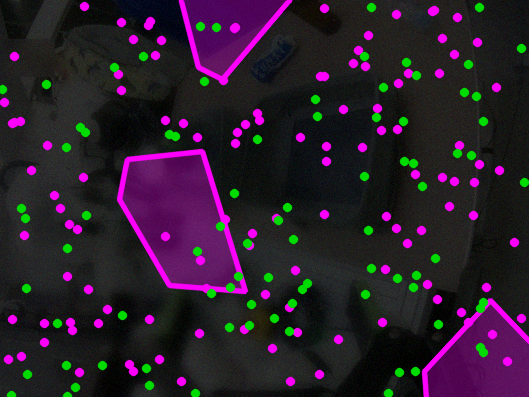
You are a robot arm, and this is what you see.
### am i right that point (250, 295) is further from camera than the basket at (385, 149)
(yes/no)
Yes

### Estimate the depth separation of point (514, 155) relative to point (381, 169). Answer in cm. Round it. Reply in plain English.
by 57 cm

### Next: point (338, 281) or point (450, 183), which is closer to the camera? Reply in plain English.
Point (450, 183) is the nearer one.

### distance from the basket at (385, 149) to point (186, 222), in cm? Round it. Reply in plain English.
Roughly 105 cm in a straight line.

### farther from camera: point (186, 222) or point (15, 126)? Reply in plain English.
The farther one is point (15, 126).

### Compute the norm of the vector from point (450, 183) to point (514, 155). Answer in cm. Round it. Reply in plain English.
Straight line: 103 cm.

